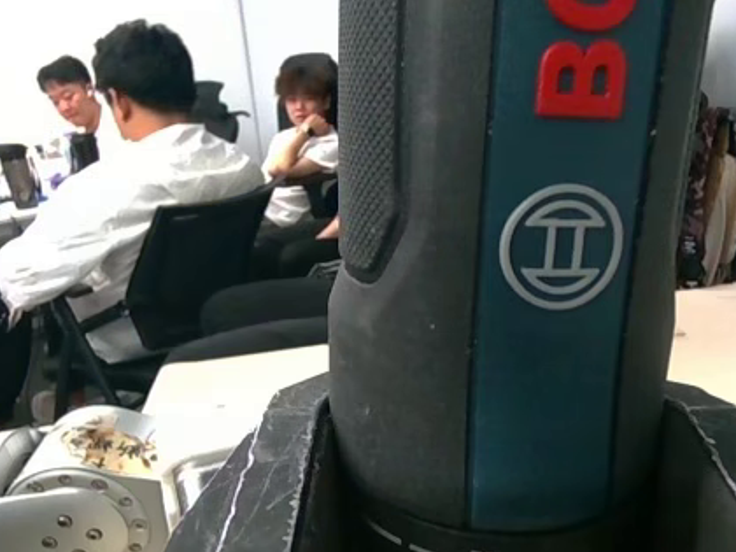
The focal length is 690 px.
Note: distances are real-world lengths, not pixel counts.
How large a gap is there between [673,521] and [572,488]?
14 mm

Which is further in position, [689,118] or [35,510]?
[35,510]

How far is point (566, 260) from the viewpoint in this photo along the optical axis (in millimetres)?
60

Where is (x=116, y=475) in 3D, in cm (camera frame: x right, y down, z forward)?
(-9.4, 7.5, 26.7)

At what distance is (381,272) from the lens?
0.07 m

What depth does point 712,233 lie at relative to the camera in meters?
1.06

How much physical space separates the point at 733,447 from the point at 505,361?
0.03m

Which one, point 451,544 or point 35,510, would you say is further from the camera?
point 35,510

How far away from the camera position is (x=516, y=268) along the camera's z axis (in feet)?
0.20

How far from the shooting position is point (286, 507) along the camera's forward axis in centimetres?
6.2

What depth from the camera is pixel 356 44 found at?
6.4cm

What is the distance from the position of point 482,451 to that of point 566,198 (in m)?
0.03

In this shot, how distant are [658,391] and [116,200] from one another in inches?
57.89

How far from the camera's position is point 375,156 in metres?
0.06

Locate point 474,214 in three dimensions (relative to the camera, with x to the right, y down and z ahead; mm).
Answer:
(9, -5, 60)

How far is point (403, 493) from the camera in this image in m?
0.07

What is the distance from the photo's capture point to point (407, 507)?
69 millimetres

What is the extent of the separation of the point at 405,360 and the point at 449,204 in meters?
0.01

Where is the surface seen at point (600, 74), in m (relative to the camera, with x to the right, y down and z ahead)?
(0.020, -0.017, 0.058)

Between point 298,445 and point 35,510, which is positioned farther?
point 35,510
